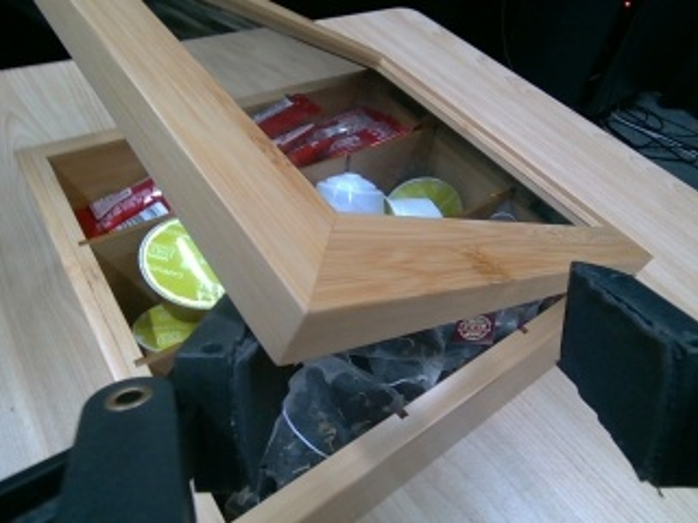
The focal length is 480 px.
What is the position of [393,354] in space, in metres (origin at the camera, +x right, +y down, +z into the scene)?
(0.020, 0.041, 0.208)

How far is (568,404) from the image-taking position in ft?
0.86

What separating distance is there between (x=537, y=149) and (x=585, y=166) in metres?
0.05

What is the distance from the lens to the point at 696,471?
67mm

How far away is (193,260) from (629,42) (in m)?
1.71

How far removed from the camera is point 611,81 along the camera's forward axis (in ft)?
5.14

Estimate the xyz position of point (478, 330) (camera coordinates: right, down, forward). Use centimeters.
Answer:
(6.2, 3.3, 22.2)

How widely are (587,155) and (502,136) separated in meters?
0.08

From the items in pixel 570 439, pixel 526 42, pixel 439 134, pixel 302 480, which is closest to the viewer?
pixel 302 480

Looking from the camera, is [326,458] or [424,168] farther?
[424,168]

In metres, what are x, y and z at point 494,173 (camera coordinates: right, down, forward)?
(0.086, -0.052, 0.275)

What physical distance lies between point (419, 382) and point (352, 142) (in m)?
0.17

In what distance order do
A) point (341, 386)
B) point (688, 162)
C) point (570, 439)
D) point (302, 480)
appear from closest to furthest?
1. point (302, 480)
2. point (341, 386)
3. point (570, 439)
4. point (688, 162)

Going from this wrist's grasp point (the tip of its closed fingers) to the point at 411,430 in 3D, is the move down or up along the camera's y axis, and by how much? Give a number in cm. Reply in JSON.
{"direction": "down", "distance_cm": 5.4}

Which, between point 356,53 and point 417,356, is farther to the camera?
point 356,53

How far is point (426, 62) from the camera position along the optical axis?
0.52 metres

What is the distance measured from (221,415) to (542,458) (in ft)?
0.73

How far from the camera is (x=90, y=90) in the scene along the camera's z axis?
0.42 meters

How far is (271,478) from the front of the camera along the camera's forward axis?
168 mm

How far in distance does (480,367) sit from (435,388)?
23mm

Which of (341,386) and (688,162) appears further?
(688,162)

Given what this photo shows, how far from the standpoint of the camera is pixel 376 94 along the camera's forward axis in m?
0.34

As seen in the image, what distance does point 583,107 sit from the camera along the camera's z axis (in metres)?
1.60

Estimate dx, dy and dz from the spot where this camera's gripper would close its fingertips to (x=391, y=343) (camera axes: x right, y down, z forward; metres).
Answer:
(0.001, 0.030, 0.098)

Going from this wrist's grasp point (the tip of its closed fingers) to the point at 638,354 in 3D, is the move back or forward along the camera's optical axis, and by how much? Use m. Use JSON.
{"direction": "back", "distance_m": 0.040}

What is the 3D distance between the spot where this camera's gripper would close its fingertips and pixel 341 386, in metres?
0.10

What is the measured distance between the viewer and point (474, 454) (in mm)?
240
